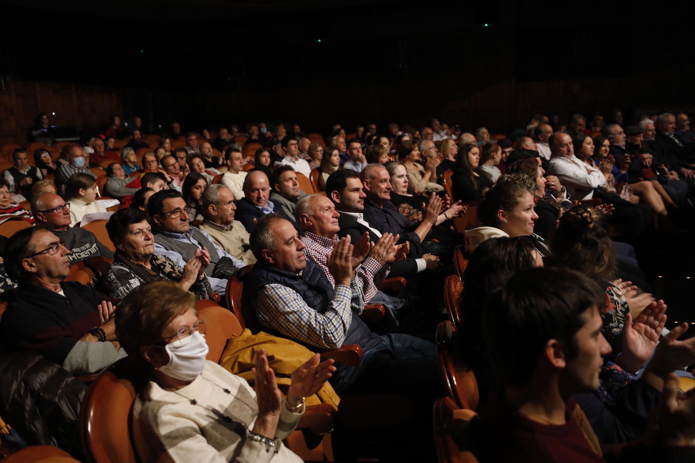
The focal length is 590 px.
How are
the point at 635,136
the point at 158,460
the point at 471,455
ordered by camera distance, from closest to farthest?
the point at 471,455
the point at 158,460
the point at 635,136

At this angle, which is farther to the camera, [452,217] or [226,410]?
[452,217]

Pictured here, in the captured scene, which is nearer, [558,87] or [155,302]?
[155,302]

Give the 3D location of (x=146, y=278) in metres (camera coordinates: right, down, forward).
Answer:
(-0.87, 0.20, 2.56)

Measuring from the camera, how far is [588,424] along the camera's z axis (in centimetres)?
124

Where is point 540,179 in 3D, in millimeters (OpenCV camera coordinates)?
(1304, -348, 4005)

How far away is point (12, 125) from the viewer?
1146 cm

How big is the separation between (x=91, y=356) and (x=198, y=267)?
597 mm

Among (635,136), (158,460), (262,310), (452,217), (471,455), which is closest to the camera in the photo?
(471,455)

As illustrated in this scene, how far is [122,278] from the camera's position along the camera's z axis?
2534mm

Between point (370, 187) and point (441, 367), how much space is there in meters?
2.52

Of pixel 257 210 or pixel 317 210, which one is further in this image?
pixel 257 210

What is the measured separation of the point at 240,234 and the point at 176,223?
27.0 inches

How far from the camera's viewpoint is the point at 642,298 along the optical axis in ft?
7.40

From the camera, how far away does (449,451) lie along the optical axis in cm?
107

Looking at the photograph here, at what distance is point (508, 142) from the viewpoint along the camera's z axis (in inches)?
288

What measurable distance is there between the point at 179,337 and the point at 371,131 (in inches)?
417

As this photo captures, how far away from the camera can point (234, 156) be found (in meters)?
5.74

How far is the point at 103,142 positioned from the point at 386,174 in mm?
6980

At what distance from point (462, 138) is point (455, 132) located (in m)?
3.91

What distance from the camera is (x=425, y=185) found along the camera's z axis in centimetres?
586

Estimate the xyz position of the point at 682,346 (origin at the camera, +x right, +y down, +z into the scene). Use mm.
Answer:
(815, 279, 1440)

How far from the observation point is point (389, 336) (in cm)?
249
